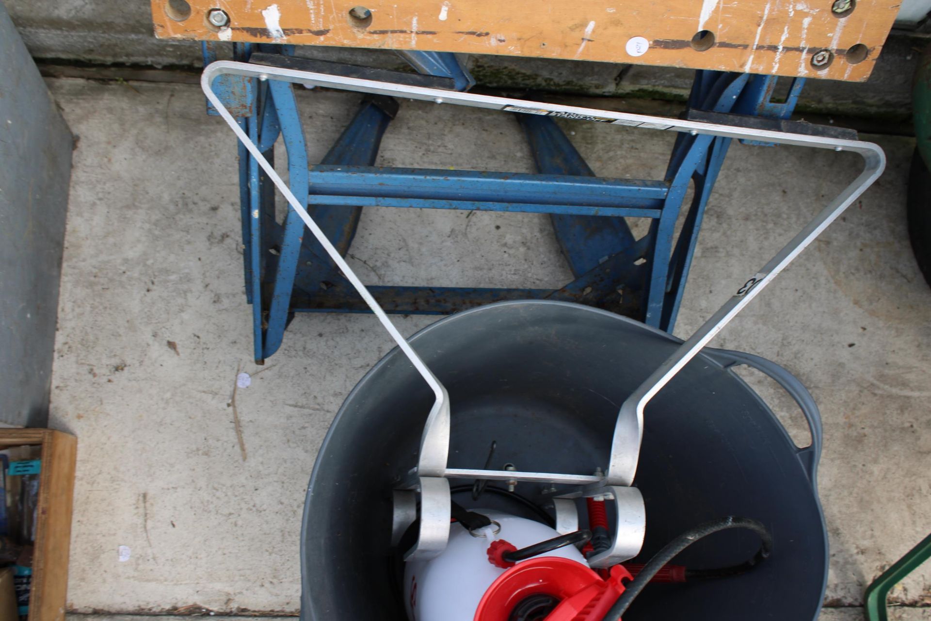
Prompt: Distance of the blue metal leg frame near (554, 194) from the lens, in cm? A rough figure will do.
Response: 84 centimeters

